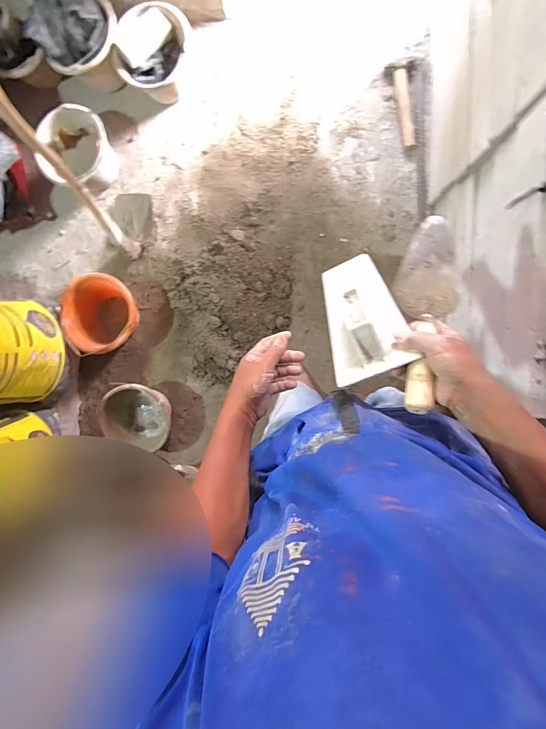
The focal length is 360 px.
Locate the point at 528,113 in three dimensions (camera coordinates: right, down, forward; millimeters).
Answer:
(502, -493, 714)

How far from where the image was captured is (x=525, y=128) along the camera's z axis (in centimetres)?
72.3

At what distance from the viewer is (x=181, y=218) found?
1.32 metres

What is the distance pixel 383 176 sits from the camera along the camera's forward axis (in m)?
1.26

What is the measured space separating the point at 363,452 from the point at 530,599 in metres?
0.19

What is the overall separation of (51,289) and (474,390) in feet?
4.89

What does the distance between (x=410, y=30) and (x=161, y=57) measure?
83.1 centimetres

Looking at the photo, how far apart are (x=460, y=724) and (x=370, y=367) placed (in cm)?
36.8

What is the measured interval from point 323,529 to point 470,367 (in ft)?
0.87

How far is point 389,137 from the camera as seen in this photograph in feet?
4.10

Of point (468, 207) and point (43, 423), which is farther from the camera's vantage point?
point (43, 423)

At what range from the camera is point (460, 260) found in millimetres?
1015

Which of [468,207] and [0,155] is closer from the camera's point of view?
[468,207]

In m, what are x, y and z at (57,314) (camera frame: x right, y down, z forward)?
(-0.740, -0.171, 1.248)

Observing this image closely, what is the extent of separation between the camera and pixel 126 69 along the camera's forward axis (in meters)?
1.19

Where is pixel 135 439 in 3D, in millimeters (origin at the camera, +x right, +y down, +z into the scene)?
(-508, 275, 1337)

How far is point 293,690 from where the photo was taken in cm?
18.4

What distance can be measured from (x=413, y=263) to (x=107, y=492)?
1505 millimetres

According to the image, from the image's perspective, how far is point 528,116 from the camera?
0.71m

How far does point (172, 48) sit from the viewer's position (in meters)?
1.17
